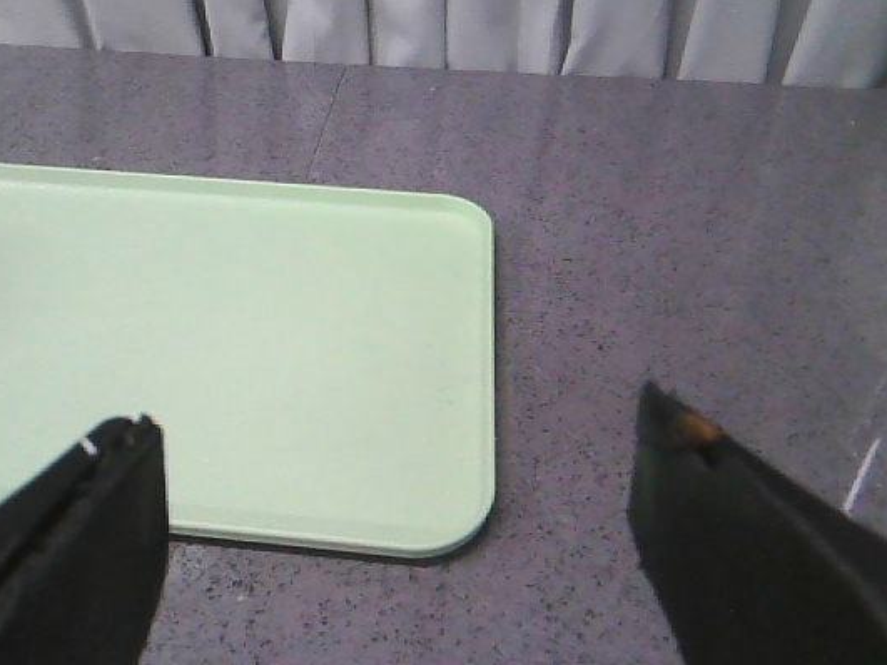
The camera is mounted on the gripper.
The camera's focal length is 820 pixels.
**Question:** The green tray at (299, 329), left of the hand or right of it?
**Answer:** Left, that's it.

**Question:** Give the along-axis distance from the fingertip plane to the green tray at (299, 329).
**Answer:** The green tray at (299, 329): 11.8 inches.

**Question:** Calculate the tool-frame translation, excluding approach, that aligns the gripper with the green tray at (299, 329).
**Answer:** Shift 1.8 inches left and 5.0 inches down.

